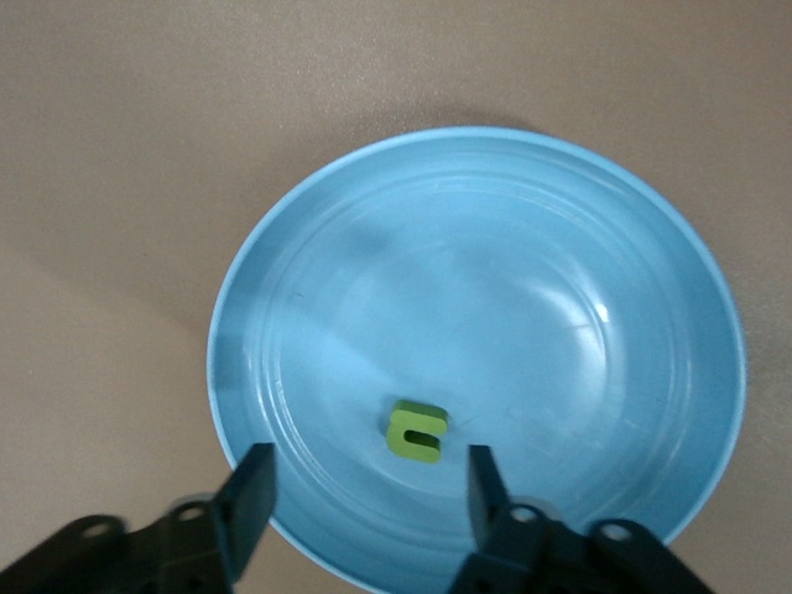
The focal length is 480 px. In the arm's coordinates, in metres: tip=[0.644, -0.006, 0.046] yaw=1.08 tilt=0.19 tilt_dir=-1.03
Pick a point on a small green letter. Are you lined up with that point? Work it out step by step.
Small green letter: pixel (417, 431)
Where the gripper would land: (385, 424)
Error right in the image ≈ 0.014 m
Error up in the image ≈ -0.003 m
Image right, in the arm's axes = (cos(yaw), sin(yaw)) = (cos(1.08), sin(1.08)) = (0.471, 0.882)
Image up, in the arm's axes = (-sin(yaw), cos(yaw)) = (-0.882, 0.471)
Move = error right × image right + error up × image up = 0.014 × (0.471, 0.882) + (-0.003) × (-0.882, 0.471) = (0.009, 0.011) m
New position = tip + move = (0.644, -0.006) + (0.009, 0.011) = (0.653, 0.005) m
Distance to move = √(0.009² + 0.011²) = 0.014 m
Lined up (within 0.02 m)? 0.014 < 0.02, so yes
